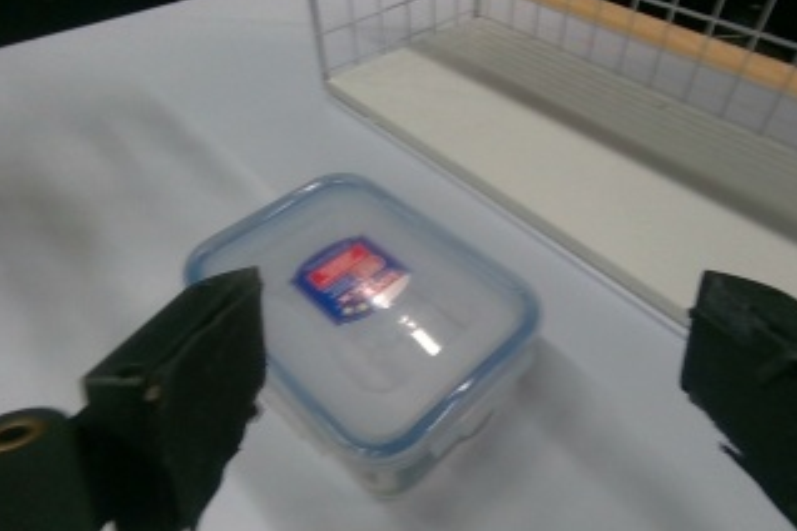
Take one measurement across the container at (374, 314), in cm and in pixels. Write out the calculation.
Actual size: about 8.8 cm
Edge pixels: (279, 385), (459, 241)
Size in pixels = sqrt((459 - 279)^2 + (385 - 241)^2) = 231 px
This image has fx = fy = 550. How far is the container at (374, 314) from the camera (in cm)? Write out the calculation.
Depth = focal length * actual size / size in pixels = 550 * 8.8 / 231 = 21.0 cm
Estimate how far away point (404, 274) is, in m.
0.21
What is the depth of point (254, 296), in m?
0.09
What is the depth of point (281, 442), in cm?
21.5
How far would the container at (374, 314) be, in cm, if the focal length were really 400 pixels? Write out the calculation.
Depth = focal length * actual size / size in pixels = 400 * 8.8 / 231 = 15.2 cm
